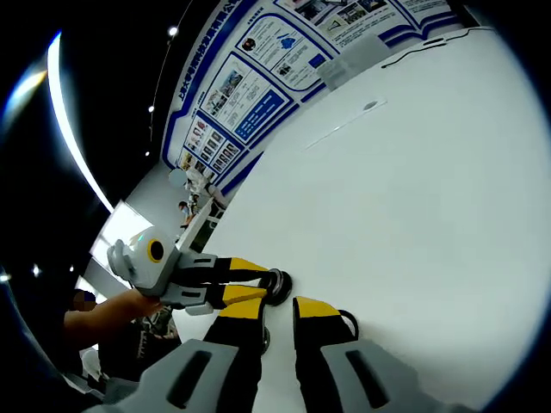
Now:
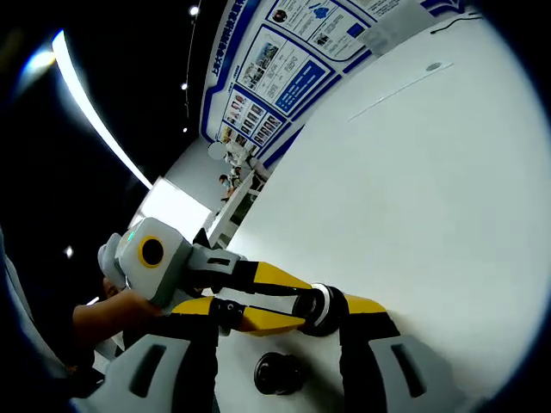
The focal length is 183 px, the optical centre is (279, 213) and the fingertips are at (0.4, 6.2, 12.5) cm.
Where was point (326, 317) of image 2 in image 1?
[280, 290]
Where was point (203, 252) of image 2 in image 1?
[190, 255]
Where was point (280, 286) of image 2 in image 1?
[247, 270]
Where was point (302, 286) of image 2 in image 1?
[262, 270]
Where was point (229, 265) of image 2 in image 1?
[211, 262]
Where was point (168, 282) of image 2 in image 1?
[165, 275]
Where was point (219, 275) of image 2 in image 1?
[204, 269]
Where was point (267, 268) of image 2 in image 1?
[238, 261]
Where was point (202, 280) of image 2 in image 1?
[190, 276]
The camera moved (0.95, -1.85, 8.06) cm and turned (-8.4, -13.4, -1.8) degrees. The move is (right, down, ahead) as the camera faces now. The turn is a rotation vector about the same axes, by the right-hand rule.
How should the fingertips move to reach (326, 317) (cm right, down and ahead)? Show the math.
In image 1: (280, 290)
Lens distortion: too large to triangulate
Depth by eye ≈ 10.8 cm
Right of the camera ≈ 3.2 cm
Down from the camera ≈ 7.1 cm
Offset = (right, down, depth) - fingertips = (3.2, 7.1, 10.8) - (0.4, 6.2, 12.5) = (2.8, 0.9, -1.7) cm
Between the fingers? maybe
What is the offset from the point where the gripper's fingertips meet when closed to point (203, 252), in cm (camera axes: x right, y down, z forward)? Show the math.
In image 1: (190, 255)
Lens distortion: too large to triangulate
Depth by eye ≈ 17.2 cm
Right of the camera ≈ -7.7 cm
Down from the camera ≈ 4.0 cm
Offset = (right, down, depth) - fingertips = (-7.7, 4.0, 17.2) - (0.4, 6.2, 12.5) = (-8.1, -2.2, 4.7) cm
Between the fingers? no
